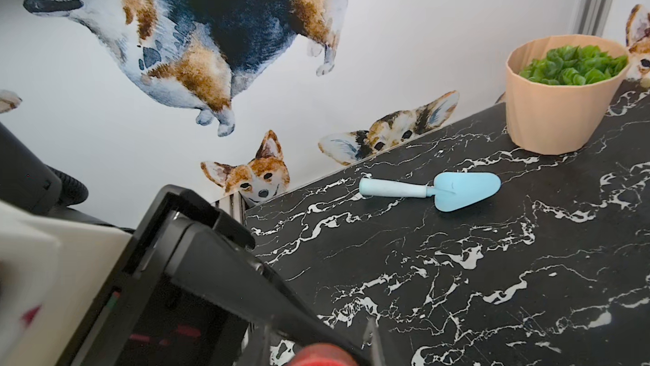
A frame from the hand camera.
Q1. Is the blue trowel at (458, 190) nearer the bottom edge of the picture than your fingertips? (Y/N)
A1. N

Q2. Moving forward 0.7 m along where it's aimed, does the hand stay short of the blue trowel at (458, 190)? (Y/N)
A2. N

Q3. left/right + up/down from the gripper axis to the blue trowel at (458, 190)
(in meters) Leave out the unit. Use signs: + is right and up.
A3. [0.19, -0.14]

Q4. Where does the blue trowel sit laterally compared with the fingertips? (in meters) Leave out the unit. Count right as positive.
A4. 0.19

